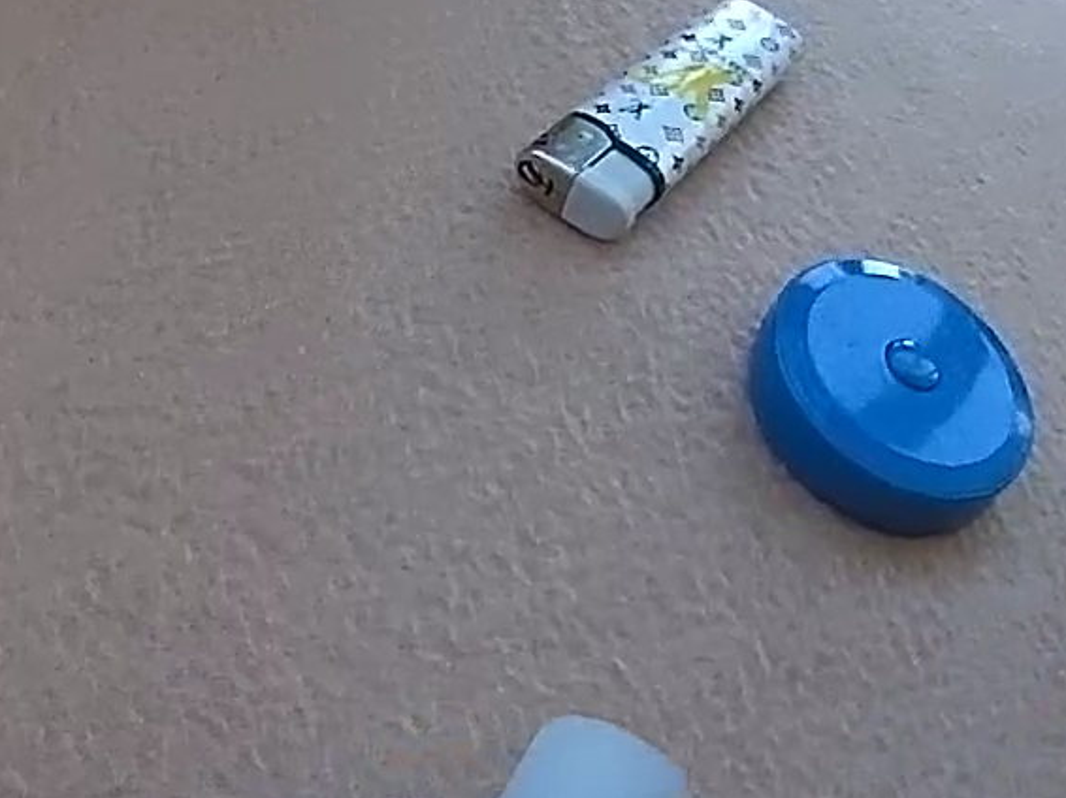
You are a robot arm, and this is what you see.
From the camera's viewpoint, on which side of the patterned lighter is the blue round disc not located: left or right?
left
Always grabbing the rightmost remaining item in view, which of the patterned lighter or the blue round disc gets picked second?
the patterned lighter
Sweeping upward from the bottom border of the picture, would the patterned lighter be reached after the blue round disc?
yes
